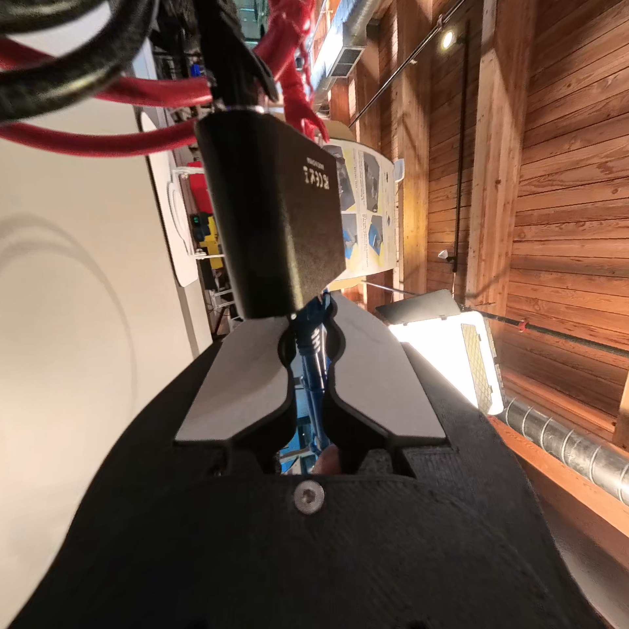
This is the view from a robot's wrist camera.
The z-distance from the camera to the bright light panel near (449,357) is 57 cm.
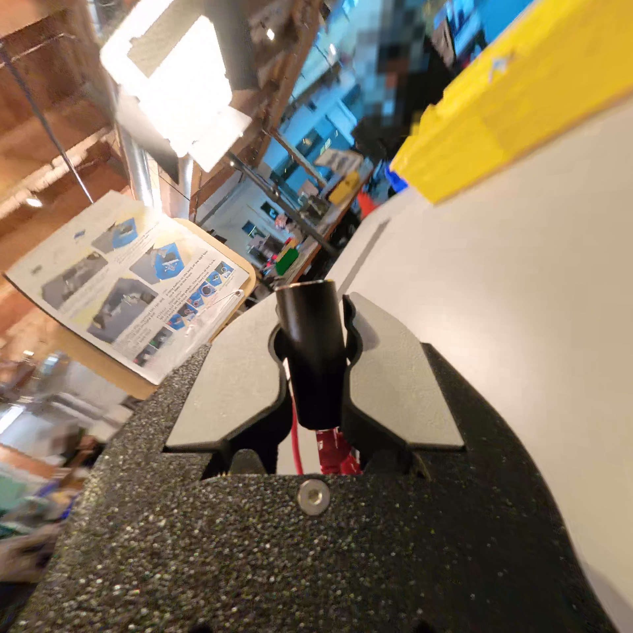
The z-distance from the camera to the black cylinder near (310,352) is 9 cm.
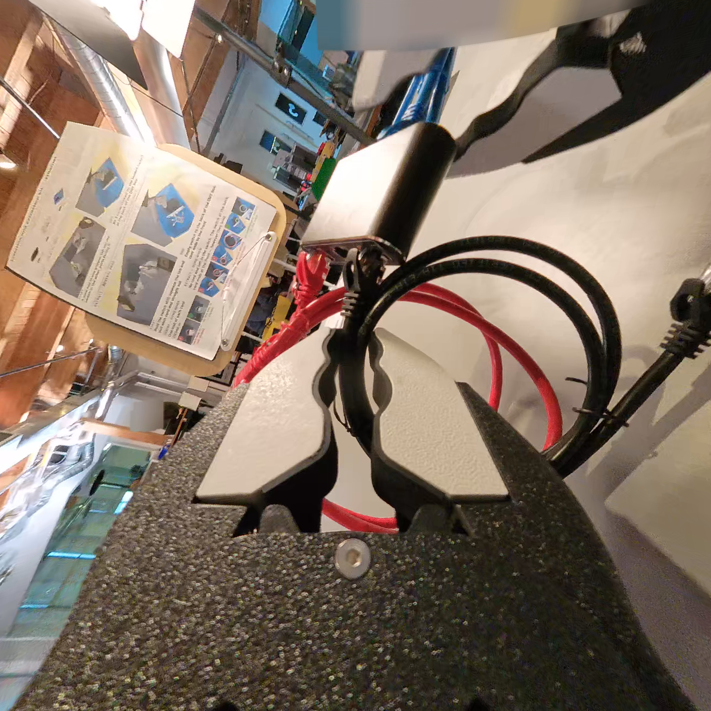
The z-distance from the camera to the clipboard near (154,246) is 48 cm.
